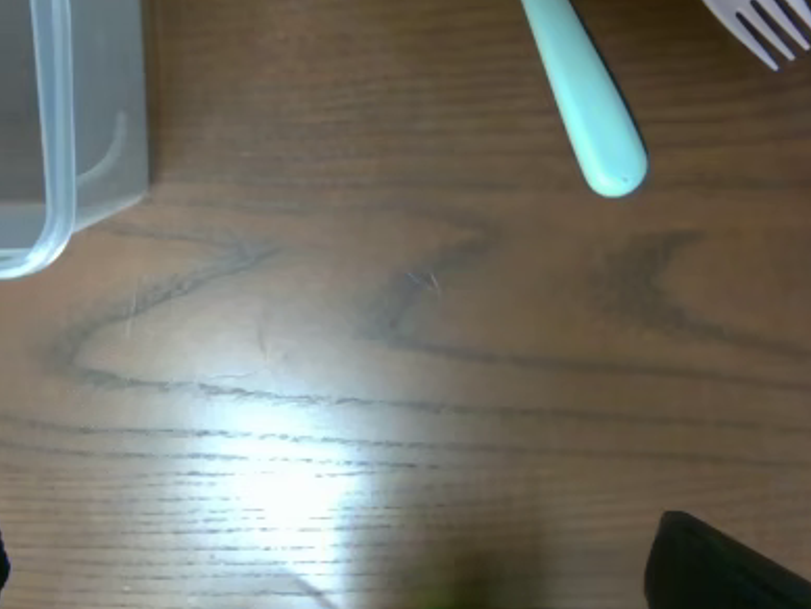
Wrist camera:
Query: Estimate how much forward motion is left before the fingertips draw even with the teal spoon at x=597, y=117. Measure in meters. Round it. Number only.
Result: 0.17
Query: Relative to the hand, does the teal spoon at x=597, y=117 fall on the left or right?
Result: right
